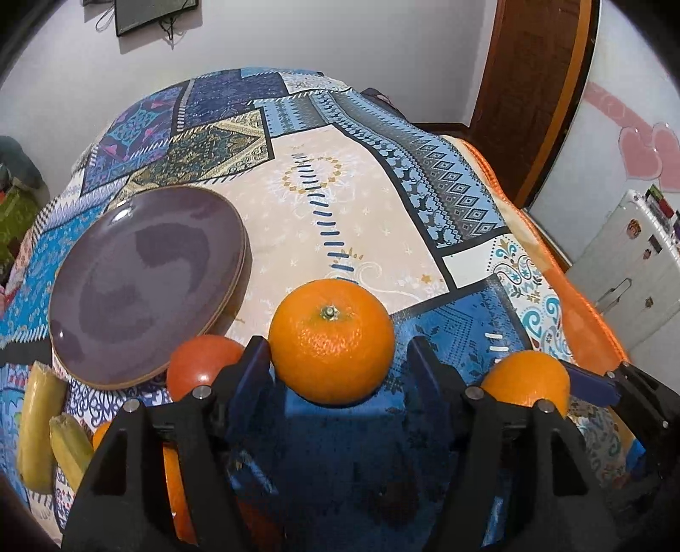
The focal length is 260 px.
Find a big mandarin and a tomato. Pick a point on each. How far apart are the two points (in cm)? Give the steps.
Big mandarin: at (331, 334), depth ≈ 10.5 cm
Tomato: at (199, 359), depth ≈ 10.0 cm
Difference in the image plane ≈ 6.1 cm
Depth difference = 10.5 − 10.0 = 0.5 cm
Distance = √(difference in the image plane² + depth difference²) = √(6.1² + 0.5²) = 6.1 cm
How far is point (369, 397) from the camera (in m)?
0.130
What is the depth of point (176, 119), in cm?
34.3
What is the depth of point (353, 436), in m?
0.117
